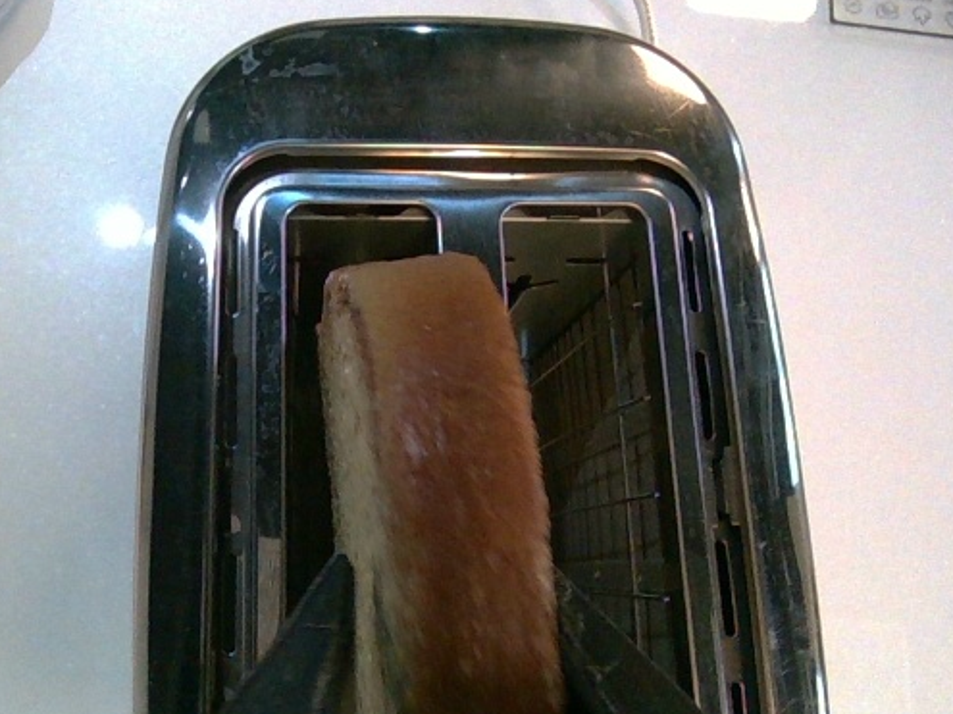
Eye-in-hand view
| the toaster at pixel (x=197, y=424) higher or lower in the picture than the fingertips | higher |
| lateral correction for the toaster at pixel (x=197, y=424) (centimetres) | left 4.9 |
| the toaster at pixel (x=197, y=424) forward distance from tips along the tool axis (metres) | 0.073 |
